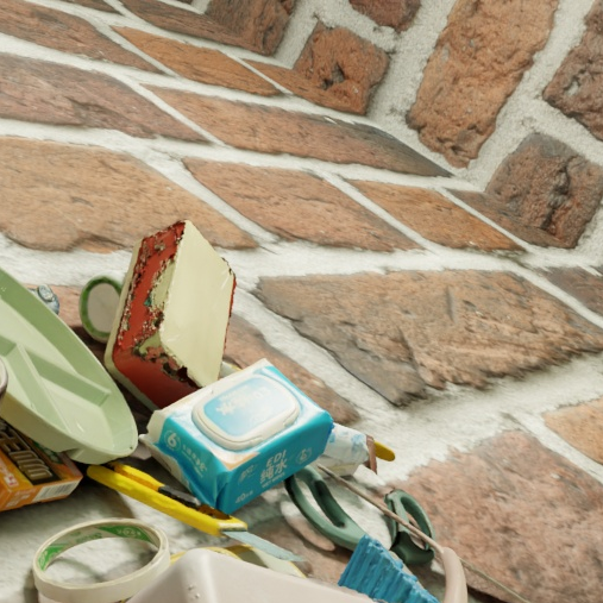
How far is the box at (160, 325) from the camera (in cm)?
95.1
